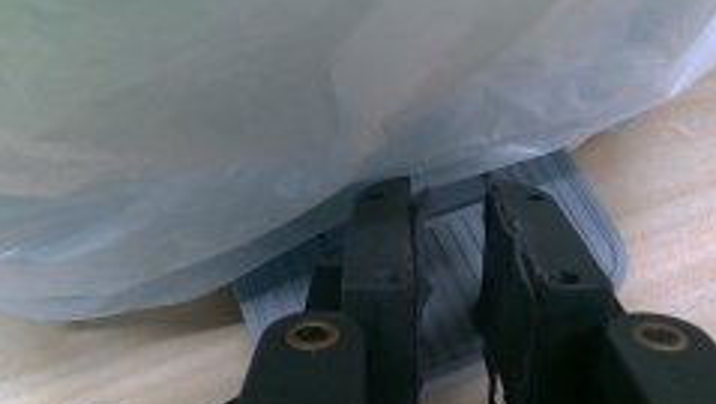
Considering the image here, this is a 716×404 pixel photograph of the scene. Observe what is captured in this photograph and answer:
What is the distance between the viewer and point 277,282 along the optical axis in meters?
0.117

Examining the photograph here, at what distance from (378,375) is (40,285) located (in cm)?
6.2

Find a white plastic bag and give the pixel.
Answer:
(214, 28)

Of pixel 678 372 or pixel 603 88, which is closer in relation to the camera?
pixel 678 372

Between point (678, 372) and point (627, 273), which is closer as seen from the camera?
point (678, 372)

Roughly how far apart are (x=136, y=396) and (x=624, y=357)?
0.092 metres

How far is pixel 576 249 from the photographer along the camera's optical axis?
0.081m

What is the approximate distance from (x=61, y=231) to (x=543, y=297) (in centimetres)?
7.1

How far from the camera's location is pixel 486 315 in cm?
10.0

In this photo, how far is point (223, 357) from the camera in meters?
0.126

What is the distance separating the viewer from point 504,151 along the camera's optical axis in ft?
0.364

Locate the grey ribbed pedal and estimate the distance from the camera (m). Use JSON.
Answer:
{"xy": [450, 276], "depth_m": 0.116}

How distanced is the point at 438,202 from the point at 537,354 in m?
0.058

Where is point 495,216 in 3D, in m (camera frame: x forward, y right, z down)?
(0.096, 0.021, 0.002)

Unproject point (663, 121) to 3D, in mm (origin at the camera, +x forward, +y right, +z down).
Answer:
(151, 73, -19)

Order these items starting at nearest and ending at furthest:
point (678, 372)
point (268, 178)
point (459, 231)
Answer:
point (678, 372), point (268, 178), point (459, 231)

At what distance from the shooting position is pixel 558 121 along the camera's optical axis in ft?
0.364

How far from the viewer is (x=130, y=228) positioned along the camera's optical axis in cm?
10.1

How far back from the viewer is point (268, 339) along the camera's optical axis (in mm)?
70
